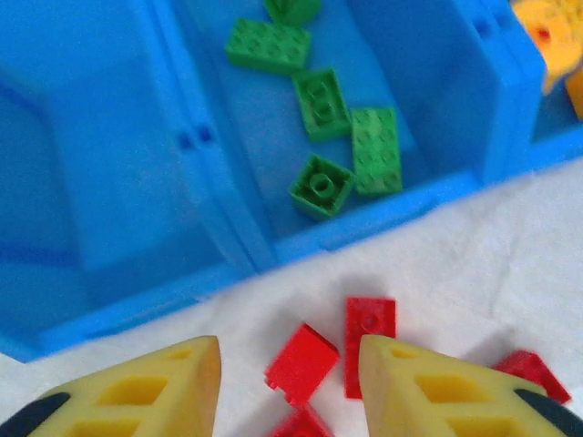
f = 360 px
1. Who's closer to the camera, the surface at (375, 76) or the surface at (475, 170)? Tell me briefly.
The surface at (475, 170), I think.
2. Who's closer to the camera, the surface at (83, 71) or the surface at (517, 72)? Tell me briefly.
The surface at (517, 72), I think.
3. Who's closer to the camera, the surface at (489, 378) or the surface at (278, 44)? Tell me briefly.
The surface at (489, 378), I think.
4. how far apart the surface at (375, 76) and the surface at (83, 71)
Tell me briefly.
Around 9.8 inches, point to point.
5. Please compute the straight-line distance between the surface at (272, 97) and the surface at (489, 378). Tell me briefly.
My estimate is 10.4 inches.
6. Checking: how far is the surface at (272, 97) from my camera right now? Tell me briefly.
I'd say 11.5 inches.
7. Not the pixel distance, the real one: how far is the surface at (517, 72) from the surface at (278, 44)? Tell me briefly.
About 7.0 inches.
